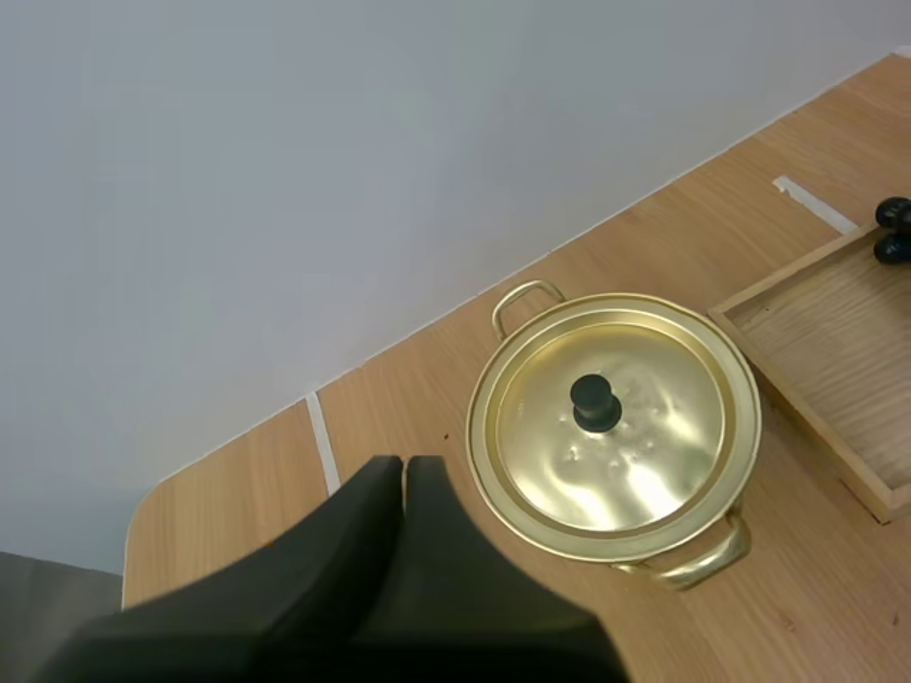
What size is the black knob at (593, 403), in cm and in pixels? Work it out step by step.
Actual span ≈ 3.4 cm
Endpoints: (581, 377), (607, 430)
Span in pixels = sqrt((607 - 581)^2 + (430 - 377)^2) = 59 px
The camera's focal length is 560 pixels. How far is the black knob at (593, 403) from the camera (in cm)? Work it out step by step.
Distance = focal length * actual span / span in pixels = 560 * 3.4 / 59 = 32.3 cm
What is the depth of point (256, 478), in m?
0.496
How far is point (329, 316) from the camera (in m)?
0.471
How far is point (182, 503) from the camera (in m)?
0.515
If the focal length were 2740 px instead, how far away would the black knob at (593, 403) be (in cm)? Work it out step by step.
Distance = focal length * actual span / span in pixels = 2740 * 3.4 / 59 = 157.9 cm
